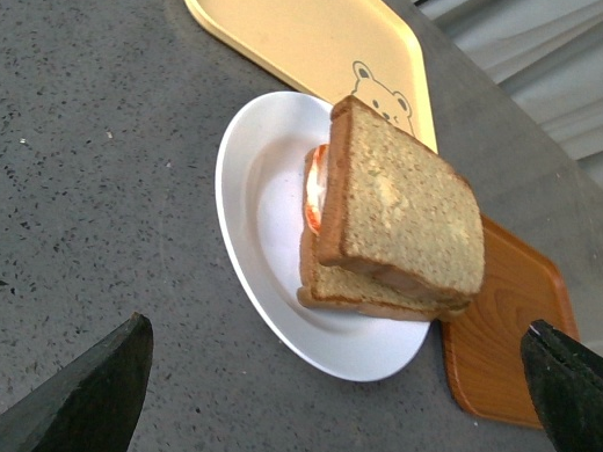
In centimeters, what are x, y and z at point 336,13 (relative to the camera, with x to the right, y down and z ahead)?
(3.7, -22.0, 48.2)

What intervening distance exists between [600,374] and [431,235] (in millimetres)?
231

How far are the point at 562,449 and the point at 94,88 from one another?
0.26 m

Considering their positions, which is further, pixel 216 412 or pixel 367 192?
pixel 367 192

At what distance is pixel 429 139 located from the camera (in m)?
0.51

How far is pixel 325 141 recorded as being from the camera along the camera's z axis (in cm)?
34.5

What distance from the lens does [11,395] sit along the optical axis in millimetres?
178

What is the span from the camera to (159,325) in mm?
229

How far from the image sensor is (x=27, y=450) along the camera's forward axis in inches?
2.42

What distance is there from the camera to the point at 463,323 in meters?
0.42

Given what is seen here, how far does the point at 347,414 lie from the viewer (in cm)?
29.1

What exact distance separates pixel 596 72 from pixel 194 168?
742 mm

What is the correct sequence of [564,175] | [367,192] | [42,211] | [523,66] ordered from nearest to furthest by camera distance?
[42,211] < [367,192] < [523,66] < [564,175]

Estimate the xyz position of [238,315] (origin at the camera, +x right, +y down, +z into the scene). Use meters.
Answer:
(-0.036, 0.051, 0.264)

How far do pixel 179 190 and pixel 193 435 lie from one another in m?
0.13

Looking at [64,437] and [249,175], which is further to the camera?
[249,175]

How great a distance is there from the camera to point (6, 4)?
0.23 metres

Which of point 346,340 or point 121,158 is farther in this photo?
point 346,340

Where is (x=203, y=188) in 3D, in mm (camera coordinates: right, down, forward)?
(-60, -23, 281)

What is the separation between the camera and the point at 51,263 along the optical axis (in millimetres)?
205

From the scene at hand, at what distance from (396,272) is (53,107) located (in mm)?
207

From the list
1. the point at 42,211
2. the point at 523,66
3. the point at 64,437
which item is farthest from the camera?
the point at 523,66

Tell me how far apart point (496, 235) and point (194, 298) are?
40.4 cm
